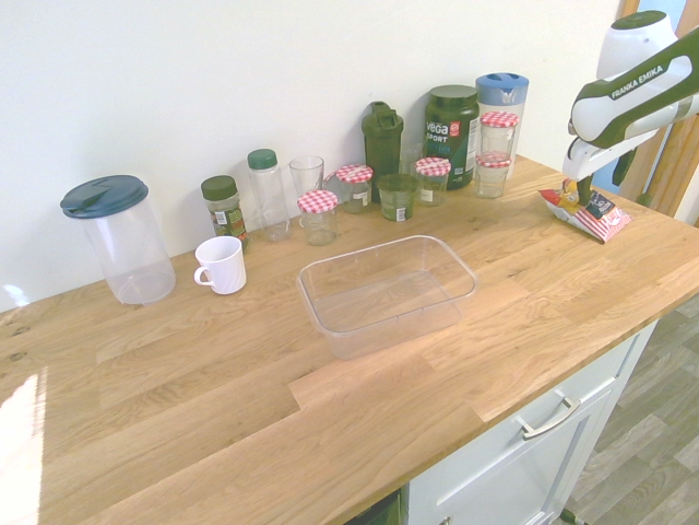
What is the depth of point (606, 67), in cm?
67.8
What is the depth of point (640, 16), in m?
0.637
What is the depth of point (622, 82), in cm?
55.5
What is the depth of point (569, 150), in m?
0.760
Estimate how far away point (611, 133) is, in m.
0.607
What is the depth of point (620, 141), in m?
0.629
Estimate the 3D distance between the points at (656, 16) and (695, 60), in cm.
22.5
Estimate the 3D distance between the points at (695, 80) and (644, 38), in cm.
20.3
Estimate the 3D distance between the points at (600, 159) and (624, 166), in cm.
11.7
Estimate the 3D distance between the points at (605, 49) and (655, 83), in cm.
20.0
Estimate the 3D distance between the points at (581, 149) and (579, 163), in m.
0.026
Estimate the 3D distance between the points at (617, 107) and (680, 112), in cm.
11.3
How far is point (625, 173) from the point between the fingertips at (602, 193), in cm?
5.3
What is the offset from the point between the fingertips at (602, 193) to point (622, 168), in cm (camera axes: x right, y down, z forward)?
2.5, -4.4, -2.5
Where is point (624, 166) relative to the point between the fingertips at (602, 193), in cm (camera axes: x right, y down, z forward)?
2.4, -4.6, -3.3
